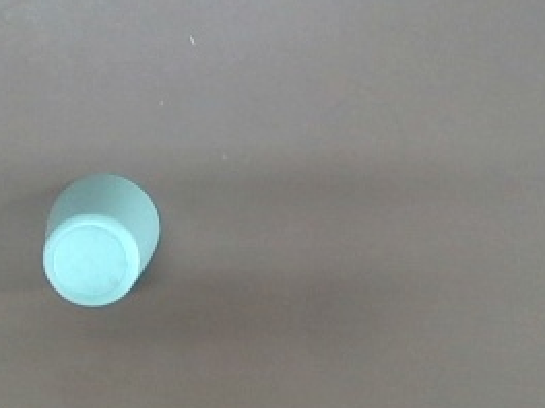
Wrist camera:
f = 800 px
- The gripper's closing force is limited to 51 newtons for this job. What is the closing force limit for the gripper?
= 51 newtons
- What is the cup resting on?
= The cup is resting on a plain brownish-grey surface.
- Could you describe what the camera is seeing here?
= The view looks down on a plain brownish-grey surface with a few tiny pale specks and some soft shadows. A single pale mint green cup, apparently upside down, stands toward the left, and the rest of the surface is mostly empty.
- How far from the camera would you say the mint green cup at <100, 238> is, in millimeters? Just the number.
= 453
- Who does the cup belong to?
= I can't tell who owns the cup from this photo.
